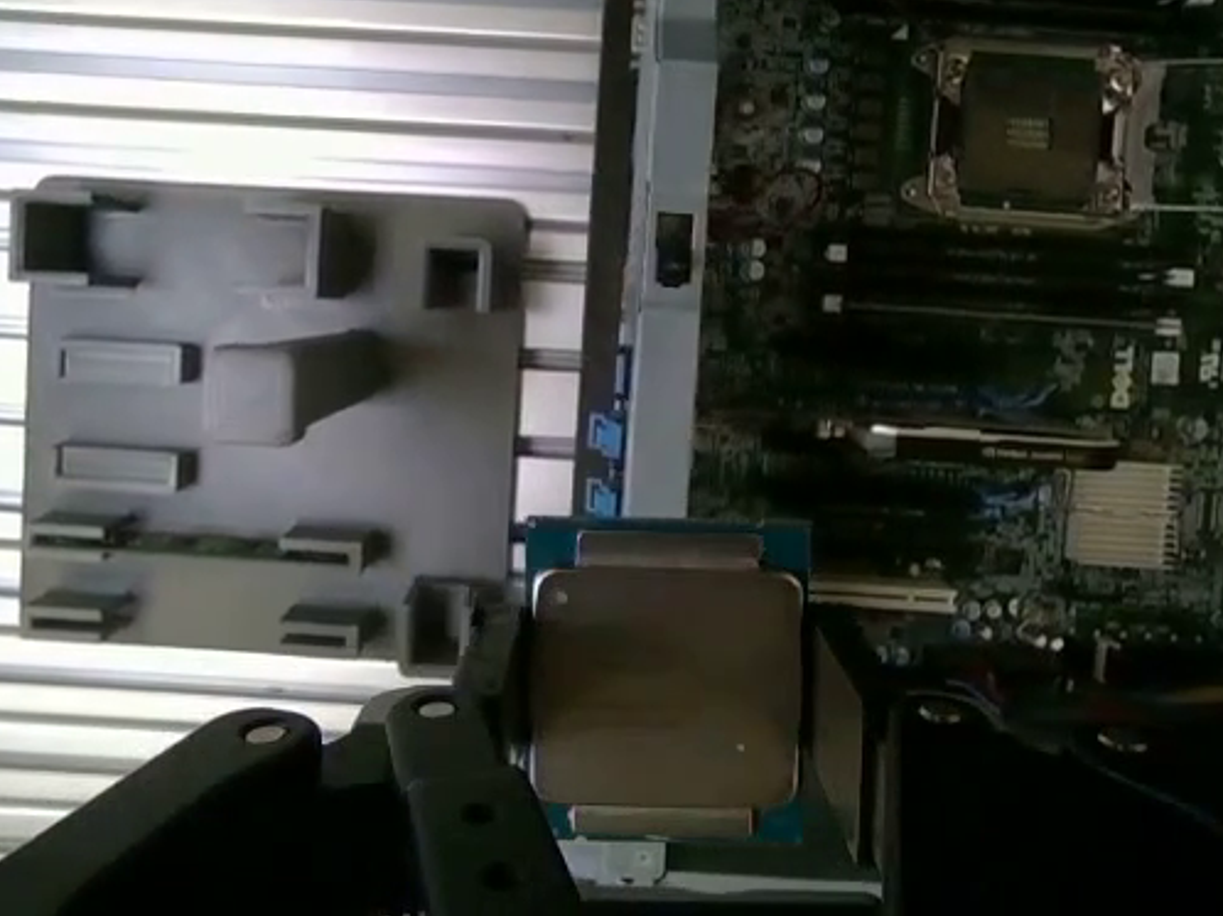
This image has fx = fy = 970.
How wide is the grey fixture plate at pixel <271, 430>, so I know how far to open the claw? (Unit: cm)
21.6
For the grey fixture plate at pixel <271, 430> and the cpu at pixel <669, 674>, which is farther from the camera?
grey fixture plate
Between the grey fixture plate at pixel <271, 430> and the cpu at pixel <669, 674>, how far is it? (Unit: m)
0.175
